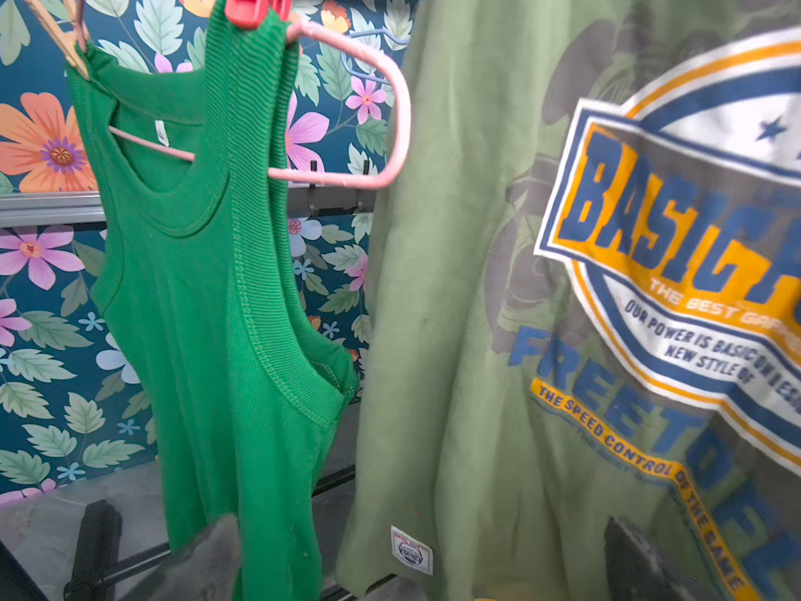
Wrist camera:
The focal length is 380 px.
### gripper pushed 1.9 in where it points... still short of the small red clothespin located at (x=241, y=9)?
Yes.

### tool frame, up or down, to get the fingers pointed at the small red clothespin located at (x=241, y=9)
Move up.

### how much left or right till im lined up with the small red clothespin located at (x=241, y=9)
Approximately 7.0 cm to the left.

